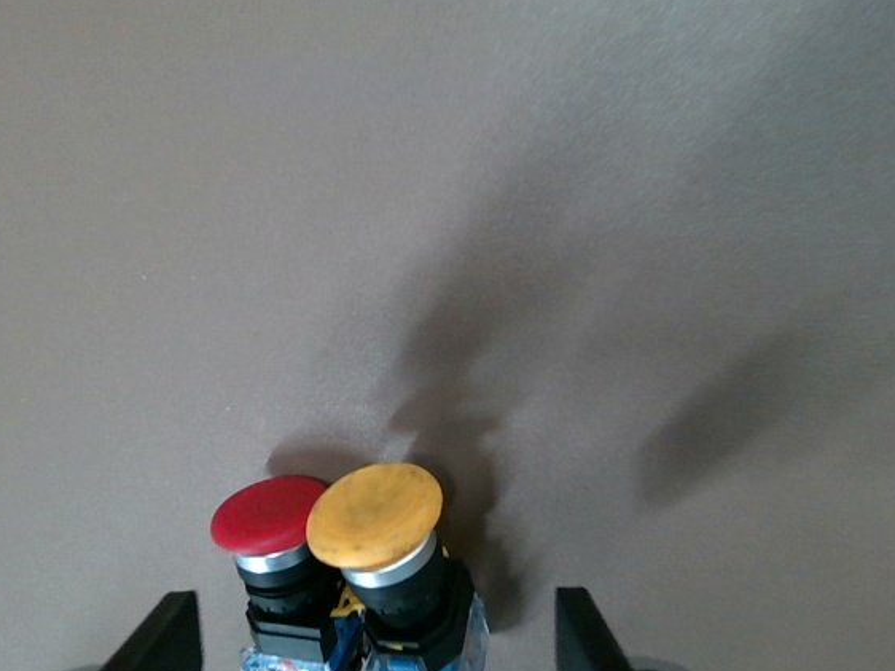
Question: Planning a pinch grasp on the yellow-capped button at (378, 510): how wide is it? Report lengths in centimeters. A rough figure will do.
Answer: roughly 4 centimeters

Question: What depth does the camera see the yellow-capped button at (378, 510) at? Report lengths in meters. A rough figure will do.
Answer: Close to 0.17 meters.

